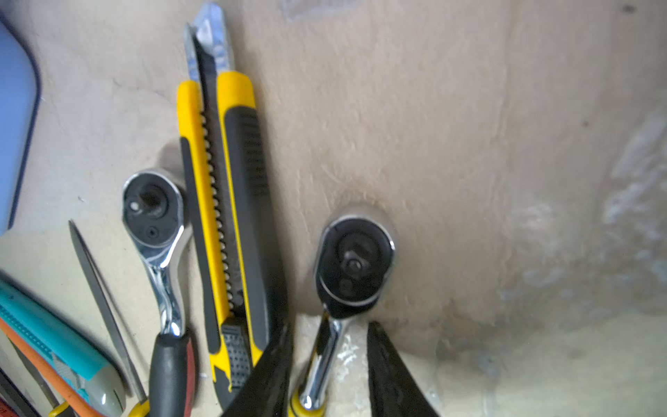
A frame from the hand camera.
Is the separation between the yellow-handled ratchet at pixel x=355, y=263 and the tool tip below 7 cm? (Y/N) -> Y
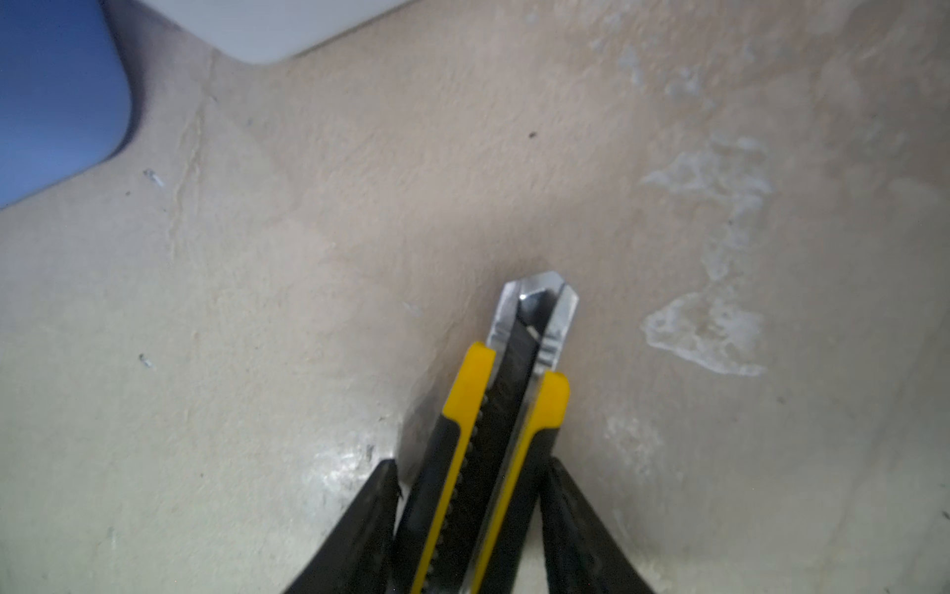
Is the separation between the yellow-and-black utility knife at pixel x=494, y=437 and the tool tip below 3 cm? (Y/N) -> Y
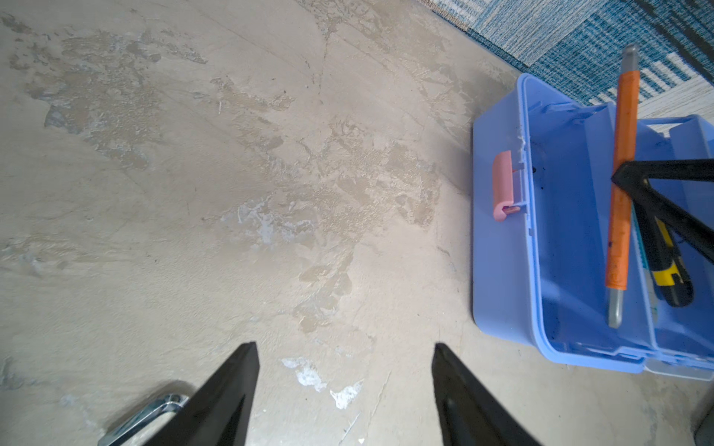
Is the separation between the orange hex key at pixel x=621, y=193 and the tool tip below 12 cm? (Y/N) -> N
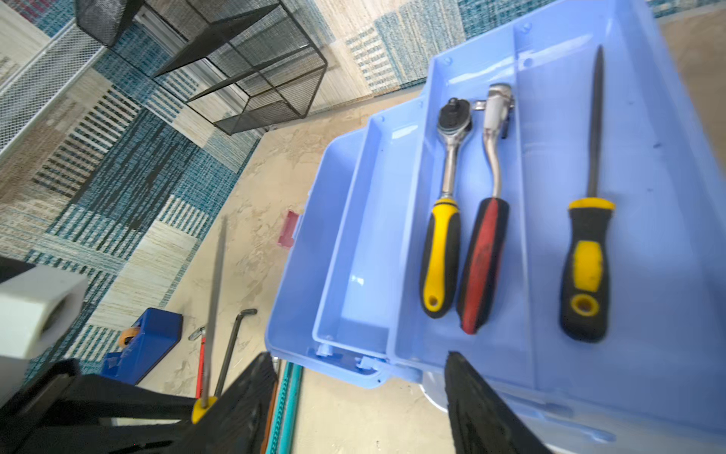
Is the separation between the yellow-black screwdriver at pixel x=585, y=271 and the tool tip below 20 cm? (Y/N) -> Y
